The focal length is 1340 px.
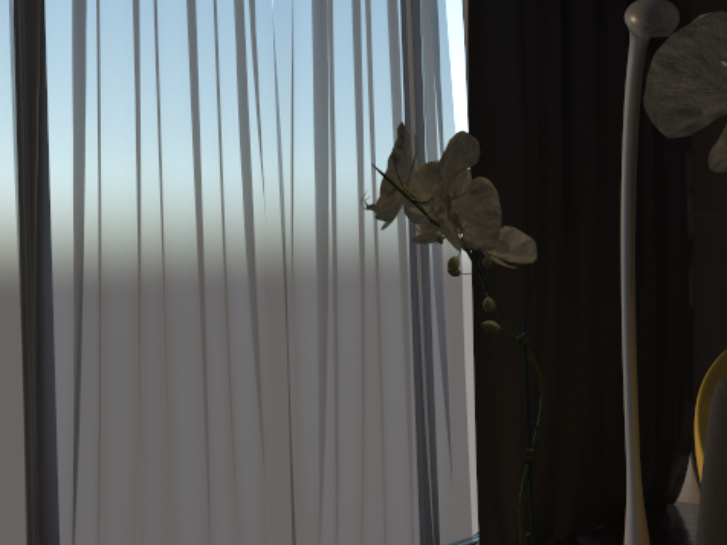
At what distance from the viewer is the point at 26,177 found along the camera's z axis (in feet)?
12.0

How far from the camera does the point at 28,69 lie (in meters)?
3.69

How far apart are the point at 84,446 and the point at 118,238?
0.60 meters

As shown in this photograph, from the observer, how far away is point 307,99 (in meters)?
4.66

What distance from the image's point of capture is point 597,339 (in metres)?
5.53

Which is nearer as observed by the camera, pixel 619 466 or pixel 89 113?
pixel 89 113

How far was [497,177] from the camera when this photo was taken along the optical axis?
4.99 metres

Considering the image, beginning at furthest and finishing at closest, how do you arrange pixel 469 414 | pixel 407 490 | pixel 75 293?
1. pixel 469 414
2. pixel 407 490
3. pixel 75 293

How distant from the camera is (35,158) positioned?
12.1ft

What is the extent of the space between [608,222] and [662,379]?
2.93ft

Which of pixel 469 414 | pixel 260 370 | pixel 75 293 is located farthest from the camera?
pixel 469 414

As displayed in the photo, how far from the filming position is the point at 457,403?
5359mm

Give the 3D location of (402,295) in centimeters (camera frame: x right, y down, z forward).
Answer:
(15, 9, 502)

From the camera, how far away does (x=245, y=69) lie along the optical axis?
14.2 ft

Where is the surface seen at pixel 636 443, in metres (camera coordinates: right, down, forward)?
(0.89, 0.56, 4.38)

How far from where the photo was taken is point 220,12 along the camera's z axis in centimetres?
434

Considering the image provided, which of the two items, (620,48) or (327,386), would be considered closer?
(327,386)

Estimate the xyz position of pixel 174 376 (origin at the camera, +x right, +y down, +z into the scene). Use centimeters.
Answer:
(-58, 32, 414)

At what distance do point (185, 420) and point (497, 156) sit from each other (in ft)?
5.28

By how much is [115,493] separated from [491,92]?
6.82 ft

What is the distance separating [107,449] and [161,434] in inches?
7.2

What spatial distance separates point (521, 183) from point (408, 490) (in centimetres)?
122

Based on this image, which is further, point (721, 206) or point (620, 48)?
point (721, 206)
